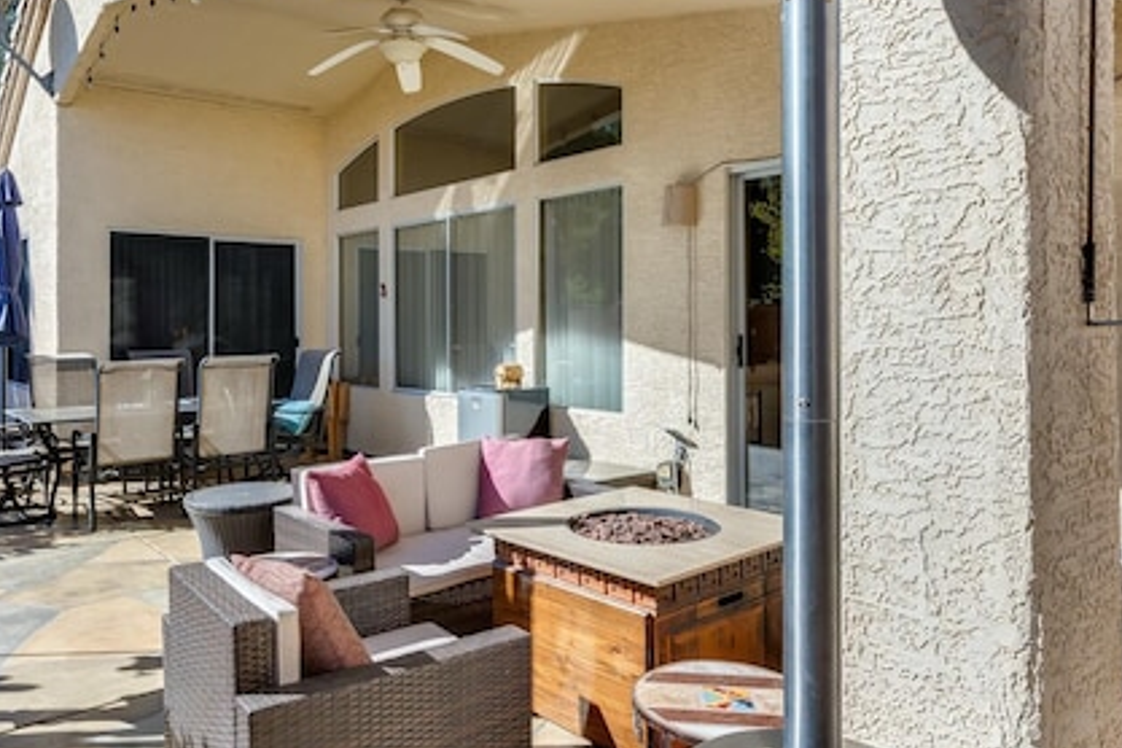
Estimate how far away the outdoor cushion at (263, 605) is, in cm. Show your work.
Edge pixels: (223, 557), (297, 682)
Physical size ≈ 36.2 cm
Size in the image = sqrt((297 - 223)^2 + (682 - 557)^2) = 145 px
Focal length ≈ 850 px
Distance = focal length * physical size / size in the image = 850 * 36.2 / 145 = 212.2 cm
